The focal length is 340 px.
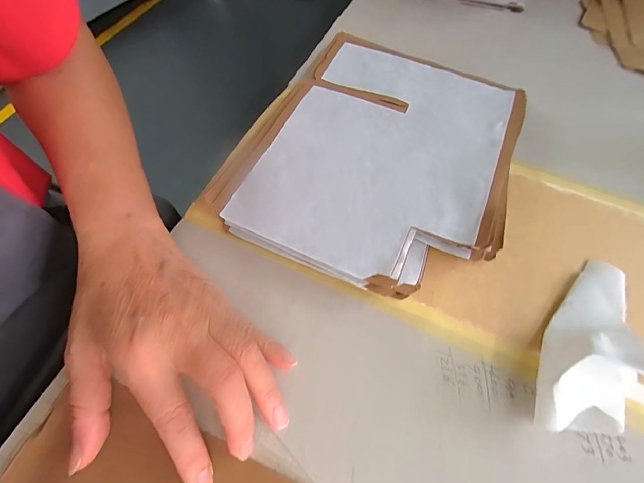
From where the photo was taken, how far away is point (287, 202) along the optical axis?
0.861 feet

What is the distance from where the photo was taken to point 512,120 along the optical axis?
1.013ft

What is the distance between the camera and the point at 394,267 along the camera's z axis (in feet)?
0.780

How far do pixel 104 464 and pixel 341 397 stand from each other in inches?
5.68

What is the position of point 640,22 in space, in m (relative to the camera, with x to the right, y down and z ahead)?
(0.375, -0.258, 0.400)

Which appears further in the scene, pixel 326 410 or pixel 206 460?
pixel 326 410

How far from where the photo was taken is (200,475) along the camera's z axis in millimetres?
190

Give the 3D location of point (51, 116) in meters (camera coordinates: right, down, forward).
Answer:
(-0.199, -0.092, 0.250)

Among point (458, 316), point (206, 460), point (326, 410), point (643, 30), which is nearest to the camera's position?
point (206, 460)

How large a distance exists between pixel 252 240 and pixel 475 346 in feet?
0.587

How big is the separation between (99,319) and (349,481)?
0.175m

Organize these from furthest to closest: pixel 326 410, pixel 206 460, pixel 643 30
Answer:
pixel 643 30 > pixel 326 410 > pixel 206 460

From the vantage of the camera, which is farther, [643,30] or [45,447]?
[643,30]

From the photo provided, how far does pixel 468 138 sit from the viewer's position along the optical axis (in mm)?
294

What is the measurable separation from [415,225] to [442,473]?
6.31 inches

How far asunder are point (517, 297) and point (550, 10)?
400 mm

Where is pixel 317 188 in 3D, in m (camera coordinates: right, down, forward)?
(-0.004, -0.043, 0.270)

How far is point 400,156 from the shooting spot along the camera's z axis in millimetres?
289

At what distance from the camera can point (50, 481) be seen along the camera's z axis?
194mm

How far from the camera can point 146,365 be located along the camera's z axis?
185mm

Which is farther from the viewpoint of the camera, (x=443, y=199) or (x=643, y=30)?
(x=643, y=30)

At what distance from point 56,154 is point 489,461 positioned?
0.359 metres

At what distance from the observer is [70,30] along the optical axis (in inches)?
8.95
